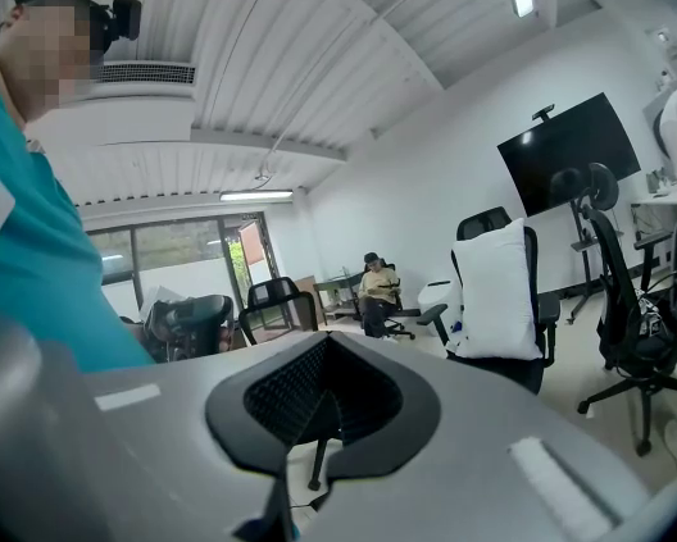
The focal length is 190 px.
The camera sees the surface at (x=308, y=273) at a depth of 13.1 feet.
The distance from the camera to the surface at (x=430, y=350) is 6.0 feet.
The surface at (x=180, y=155) appears at a camera distance of 5.5 feet.
When the surface at (x=385, y=154) and the surface at (x=296, y=118) are compared by distance to the camera, the closer is the surface at (x=296, y=118).
The surface at (x=180, y=155) and the surface at (x=493, y=141) sit about 11.9 feet from each other.
Depth comparison of the surface at (x=493, y=141) and the surface at (x=349, y=213): the farther is the surface at (x=349, y=213).
